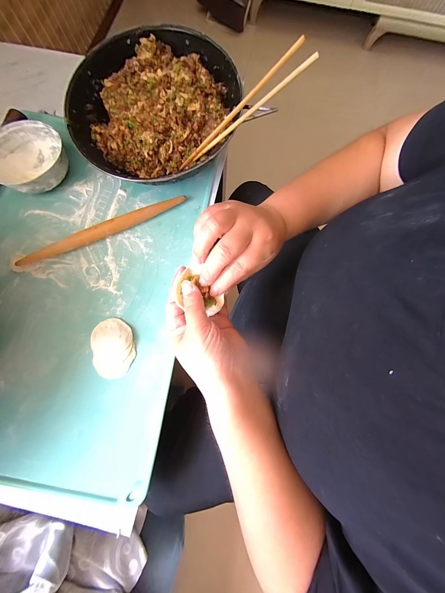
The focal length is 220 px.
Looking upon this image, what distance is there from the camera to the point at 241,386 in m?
0.196

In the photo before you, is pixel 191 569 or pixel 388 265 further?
pixel 191 569

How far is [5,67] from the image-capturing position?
0.527m

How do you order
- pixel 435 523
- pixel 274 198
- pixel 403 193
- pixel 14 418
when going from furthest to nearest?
pixel 14 418 > pixel 274 198 > pixel 403 193 > pixel 435 523

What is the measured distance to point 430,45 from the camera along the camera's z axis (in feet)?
4.347

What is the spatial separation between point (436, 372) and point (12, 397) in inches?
20.98

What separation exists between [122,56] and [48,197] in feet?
1.030

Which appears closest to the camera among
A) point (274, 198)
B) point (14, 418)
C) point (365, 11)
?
point (274, 198)

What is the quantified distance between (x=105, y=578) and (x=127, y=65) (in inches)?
37.96

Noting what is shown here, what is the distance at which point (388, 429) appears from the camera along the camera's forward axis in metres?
0.129

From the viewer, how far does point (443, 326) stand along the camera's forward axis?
0.425 ft

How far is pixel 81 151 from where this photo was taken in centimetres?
37.7

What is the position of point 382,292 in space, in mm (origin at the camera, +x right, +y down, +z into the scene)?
(116, -3, 156)

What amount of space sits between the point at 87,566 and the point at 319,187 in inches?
29.77

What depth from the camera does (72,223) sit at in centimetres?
42.6

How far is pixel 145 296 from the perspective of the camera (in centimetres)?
39.6

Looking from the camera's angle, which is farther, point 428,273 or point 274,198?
point 274,198

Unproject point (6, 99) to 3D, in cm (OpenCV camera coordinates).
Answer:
(-51.3, -46.6, 51.0)

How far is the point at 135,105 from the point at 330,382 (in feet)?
1.757

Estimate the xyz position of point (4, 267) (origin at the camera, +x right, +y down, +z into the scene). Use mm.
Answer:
(-410, -54, 404)

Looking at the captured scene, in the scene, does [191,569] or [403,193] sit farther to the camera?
[191,569]

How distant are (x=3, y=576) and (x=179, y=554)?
31.1cm

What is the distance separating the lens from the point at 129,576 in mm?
403
